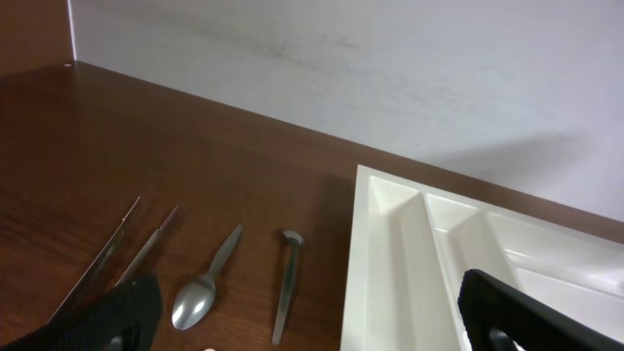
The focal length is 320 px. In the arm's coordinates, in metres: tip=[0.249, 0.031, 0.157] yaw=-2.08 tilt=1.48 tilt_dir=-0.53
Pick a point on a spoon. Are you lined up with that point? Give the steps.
Spoon: pixel (198, 292)
Where the gripper would land, going straight down: below the picture
Gap right in the picture ≈ -0.055 m
Gap up in the picture ≈ 0.107 m
Picture right, in the arm's axes = (cos(yaw), sin(yaw)) = (cos(-2.08), sin(-2.08)) = (-0.487, -0.873)
Picture up, in the arm's axes = (-sin(yaw), cos(yaw)) = (0.873, -0.487)
Move = gap right · picture right + gap up · picture up = -0.055 · (-0.487, -0.873) + 0.107 · (0.873, -0.487) = (0.120, -0.004) m
Target = tip + move = (0.249, 0.031) + (0.120, -0.004) = (0.369, 0.027) m
Length of the move = √(0.120² + (-0.004)²) = 0.120 m
Lined up (within 0.02 m)? 0.120 ≥ 0.02, so no
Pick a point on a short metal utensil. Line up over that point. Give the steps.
Short metal utensil: pixel (295, 240)
Where the gripper would land, going straight down: below the picture
Gap right in the picture ≈ 0.024 m
Gap up in the picture ≈ 0.199 m
Picture right, in the arm's axes = (cos(yaw), sin(yaw)) = (cos(-2.08), sin(-2.08)) = (-0.487, -0.873)
Picture up, in the arm's axes = (-sin(yaw), cos(yaw)) = (0.873, -0.487)
Move = gap right · picture right + gap up · picture up = 0.024 · (-0.487, -0.873) + 0.199 · (0.873, -0.487) = (0.162, -0.118) m
Target = tip + move = (0.249, 0.031) + (0.162, -0.118) = (0.411, -0.087) m
Length of the move = √(0.162² + (-0.118)²) = 0.200 m
Lined up to begin with (within 0.02 m)? 0.200 ≥ 0.02, so no
